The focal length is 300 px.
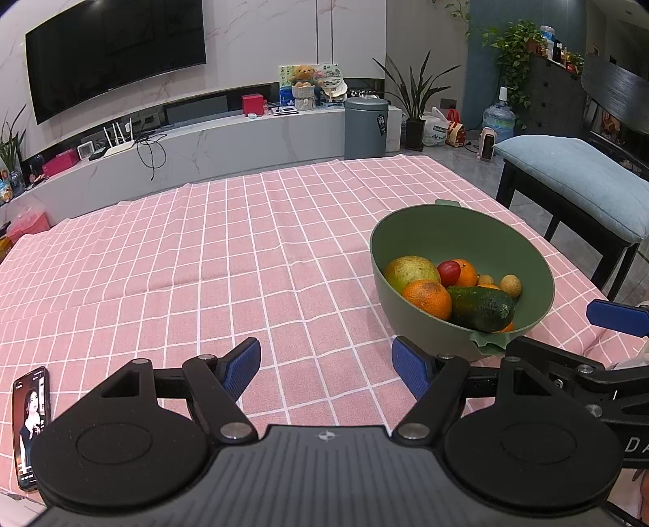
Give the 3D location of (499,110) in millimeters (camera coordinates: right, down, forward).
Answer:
(1259, -1172, 1713)

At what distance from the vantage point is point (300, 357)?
27.1cm

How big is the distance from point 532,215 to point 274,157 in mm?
1412

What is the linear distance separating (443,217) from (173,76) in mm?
1798

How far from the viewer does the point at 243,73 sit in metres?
1.48

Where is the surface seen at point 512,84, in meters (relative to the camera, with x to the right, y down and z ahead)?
(1.439, -1.453, 1.690)

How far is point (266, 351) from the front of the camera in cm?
27.8

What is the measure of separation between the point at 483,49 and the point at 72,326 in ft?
8.89

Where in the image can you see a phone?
(29,417)

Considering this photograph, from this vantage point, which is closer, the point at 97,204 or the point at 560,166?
the point at 560,166

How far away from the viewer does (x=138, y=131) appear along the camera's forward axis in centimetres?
143.6

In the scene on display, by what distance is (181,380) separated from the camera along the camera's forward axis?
0.263 feet

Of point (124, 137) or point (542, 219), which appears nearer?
point (542, 219)

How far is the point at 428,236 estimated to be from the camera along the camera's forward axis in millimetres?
341

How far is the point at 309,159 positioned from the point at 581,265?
1.52 m

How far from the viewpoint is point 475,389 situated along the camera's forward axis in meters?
0.09

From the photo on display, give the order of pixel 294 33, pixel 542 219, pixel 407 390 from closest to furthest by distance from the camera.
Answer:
pixel 407 390 < pixel 542 219 < pixel 294 33

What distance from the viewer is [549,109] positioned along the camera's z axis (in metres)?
1.75
